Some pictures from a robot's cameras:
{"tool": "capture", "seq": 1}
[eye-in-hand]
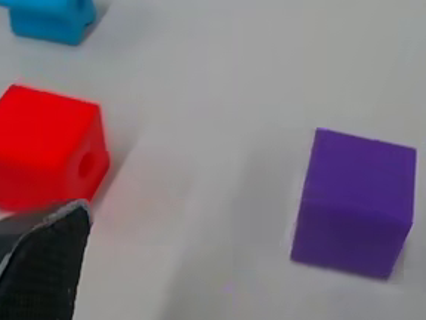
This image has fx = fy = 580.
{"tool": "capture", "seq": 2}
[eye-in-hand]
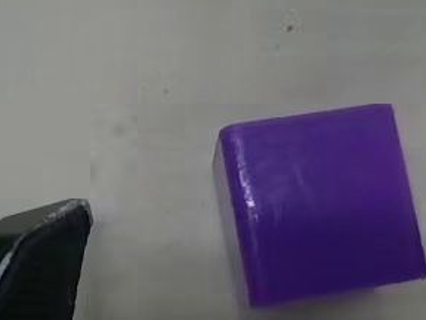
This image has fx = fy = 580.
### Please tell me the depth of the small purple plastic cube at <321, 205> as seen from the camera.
around 3.5 inches

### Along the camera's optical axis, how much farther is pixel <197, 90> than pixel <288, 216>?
around 1.1 inches

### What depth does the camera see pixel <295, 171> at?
around 3.6 inches

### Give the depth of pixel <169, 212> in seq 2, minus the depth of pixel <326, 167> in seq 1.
-1.7 inches

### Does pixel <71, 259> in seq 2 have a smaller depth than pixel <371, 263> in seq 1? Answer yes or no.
yes

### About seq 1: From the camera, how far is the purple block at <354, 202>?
around 5.7 inches

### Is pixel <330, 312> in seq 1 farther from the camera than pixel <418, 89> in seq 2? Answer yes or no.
yes

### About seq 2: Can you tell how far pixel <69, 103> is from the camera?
around 4.5 inches

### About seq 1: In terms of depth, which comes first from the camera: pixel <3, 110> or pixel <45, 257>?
pixel <45, 257>

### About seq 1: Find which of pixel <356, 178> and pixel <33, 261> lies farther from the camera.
pixel <356, 178>

